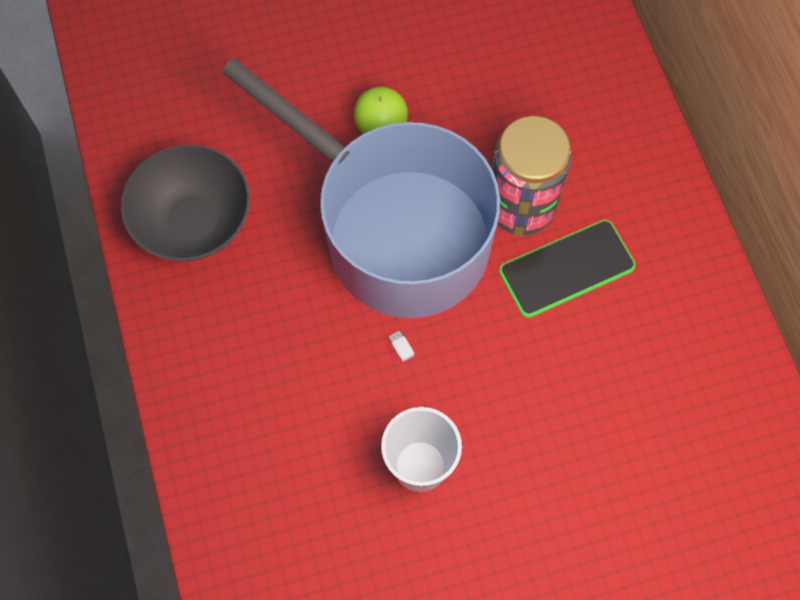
Can you tell how far the plug at column 401, row 346 is from the camera?
[1] 1.30 m [2] 0.65 m [3] 2.60 m [4] 5.19 m
=> 1
At what distance from the camera does the cup at column 421, row 448 appear?
[1] 0.64 m [2] 1.26 m
=> 2
what is distance between the cup at column 421, row 448 and the plug at column 401, row 346
[1] 0.09 m [2] 0.17 m [3] 0.06 m [4] 0.12 m
=> 4
How far away from the viewer does the bowl at column 185, row 202 sit?
[1] 8.12 m [2] 1.37 m [3] 2.48 m [4] 4.49 m
=> 2
